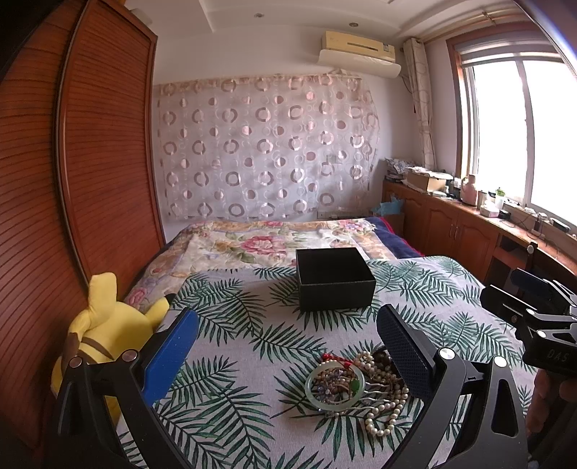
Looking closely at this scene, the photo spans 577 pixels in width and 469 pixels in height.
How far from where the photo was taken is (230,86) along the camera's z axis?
5.552ft

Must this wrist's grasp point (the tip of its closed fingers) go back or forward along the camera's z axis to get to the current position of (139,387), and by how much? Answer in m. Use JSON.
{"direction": "back", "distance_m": 0.081}

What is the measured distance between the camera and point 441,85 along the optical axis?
1.355 metres

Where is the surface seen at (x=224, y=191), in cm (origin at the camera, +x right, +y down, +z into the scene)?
(-63.6, -54.4, 211.6)

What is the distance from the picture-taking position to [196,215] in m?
2.173

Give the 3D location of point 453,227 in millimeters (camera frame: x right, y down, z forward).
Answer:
(1211, -135, 1300)

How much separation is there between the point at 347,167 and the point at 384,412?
2.243m

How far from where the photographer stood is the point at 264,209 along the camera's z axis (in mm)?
2244

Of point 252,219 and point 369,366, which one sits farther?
point 252,219

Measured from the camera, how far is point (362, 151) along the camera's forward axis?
2.071 meters

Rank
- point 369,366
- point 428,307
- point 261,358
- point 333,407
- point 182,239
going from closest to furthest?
point 333,407 → point 369,366 → point 261,358 → point 428,307 → point 182,239

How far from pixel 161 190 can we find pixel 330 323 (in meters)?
2.290

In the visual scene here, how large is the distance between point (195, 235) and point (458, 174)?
224.2 centimetres

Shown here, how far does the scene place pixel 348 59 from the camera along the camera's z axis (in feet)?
4.984

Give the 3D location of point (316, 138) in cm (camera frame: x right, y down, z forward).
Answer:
(27.3, -105.0, 199.8)

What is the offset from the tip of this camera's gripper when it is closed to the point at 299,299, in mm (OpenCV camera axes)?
(19, 52, 221)

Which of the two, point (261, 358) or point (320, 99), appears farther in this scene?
point (320, 99)

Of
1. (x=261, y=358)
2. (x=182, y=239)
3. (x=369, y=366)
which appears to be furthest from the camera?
(x=182, y=239)

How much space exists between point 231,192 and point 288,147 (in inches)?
28.44

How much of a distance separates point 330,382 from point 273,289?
22.9 centimetres

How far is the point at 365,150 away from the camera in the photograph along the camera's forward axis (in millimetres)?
2068

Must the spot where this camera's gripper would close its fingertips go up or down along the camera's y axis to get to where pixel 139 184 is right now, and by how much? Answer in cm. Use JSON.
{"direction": "up", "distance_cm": 37.1}

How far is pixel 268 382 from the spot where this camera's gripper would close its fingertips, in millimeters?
178

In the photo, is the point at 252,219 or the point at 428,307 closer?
the point at 428,307

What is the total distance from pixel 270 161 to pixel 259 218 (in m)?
0.601

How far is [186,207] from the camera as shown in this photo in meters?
2.125

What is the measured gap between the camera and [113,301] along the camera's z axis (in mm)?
454
